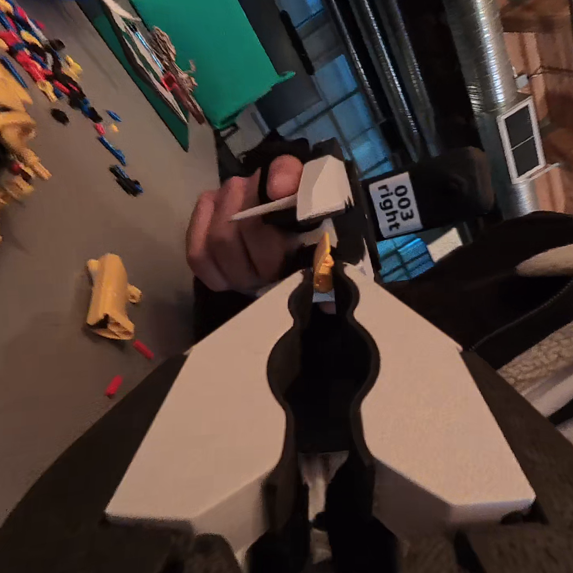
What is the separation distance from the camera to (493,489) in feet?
0.205

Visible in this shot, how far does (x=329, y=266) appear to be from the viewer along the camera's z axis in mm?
141

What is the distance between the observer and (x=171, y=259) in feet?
1.405

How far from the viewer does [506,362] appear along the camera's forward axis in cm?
28.6

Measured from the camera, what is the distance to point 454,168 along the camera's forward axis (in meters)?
0.269

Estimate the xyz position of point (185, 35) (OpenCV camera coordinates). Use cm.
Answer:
(-27.1, -70.4, 131.8)

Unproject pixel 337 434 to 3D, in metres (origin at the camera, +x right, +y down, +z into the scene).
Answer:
(0.046, 0.126, 0.358)

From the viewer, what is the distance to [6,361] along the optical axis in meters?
0.189

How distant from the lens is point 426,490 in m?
0.063

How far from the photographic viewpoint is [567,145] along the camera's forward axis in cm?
393.5

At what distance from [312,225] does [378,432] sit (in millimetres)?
181

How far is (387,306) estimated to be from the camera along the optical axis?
0.356 feet

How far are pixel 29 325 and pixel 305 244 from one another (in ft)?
0.467

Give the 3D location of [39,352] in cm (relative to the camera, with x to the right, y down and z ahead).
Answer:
(-10.9, 3.1, 20.8)
